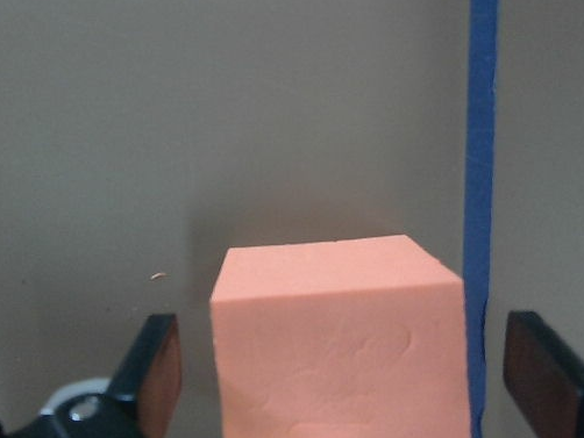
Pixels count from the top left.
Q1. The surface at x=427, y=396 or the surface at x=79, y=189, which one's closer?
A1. The surface at x=427, y=396 is in front.

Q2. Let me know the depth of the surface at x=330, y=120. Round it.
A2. 18cm, roughly.

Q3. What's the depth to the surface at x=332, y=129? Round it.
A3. Depth: 18cm.

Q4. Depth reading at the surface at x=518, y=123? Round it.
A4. It's 19cm away.

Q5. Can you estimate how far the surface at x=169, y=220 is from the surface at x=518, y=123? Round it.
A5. Best guess: 12cm.

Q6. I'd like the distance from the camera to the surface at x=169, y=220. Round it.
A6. Roughly 19cm.

